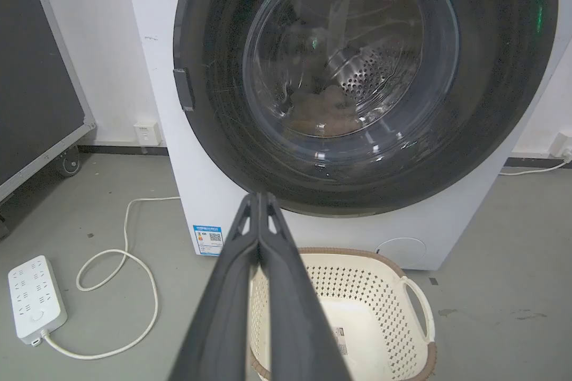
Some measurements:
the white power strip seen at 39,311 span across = 11 cm
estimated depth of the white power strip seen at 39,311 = 57 cm
